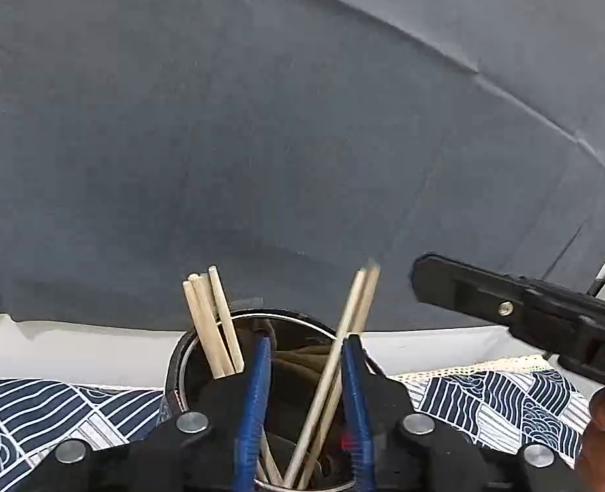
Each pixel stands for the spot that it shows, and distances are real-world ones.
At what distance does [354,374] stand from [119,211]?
0.225m

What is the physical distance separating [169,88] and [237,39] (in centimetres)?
5.2

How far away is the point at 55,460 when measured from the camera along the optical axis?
61 millimetres

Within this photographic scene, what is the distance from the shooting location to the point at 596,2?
0.909 ft

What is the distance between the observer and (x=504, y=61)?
11.44 inches

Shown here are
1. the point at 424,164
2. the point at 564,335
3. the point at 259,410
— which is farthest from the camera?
the point at 424,164

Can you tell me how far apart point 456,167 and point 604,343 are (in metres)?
0.268

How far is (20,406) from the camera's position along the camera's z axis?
0.750 ft

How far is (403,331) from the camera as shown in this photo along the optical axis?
1.602 feet

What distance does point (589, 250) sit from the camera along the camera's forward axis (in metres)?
0.565

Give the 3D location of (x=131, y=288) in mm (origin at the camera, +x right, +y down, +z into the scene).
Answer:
(-141, 35, 310)

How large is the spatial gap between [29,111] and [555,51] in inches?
17.33

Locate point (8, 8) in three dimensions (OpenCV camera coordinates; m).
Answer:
(-0.171, -0.139, 0.156)

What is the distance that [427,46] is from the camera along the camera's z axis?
263 mm

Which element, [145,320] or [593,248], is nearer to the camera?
[145,320]

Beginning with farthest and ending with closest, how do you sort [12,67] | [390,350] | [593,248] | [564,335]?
[593,248] → [390,350] → [12,67] → [564,335]

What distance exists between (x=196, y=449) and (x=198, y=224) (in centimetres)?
23.7

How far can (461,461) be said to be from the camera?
0.215ft

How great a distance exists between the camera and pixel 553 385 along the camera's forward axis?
489 millimetres

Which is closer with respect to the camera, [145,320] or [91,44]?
[91,44]

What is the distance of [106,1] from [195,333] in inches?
7.48

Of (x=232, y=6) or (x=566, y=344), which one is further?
(x=232, y=6)

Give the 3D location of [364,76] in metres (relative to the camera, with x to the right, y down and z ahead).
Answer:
(0.044, -0.120, 0.264)
